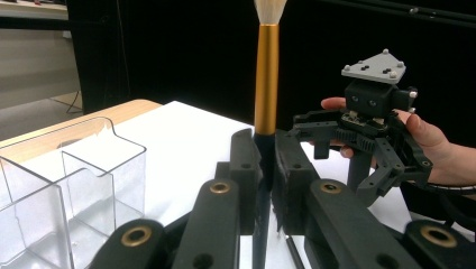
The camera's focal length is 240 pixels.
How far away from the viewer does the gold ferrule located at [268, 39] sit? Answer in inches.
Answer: The depth is 3.3 inches.
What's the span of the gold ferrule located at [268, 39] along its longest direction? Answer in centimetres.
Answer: I'd guess 3.9 centimetres.
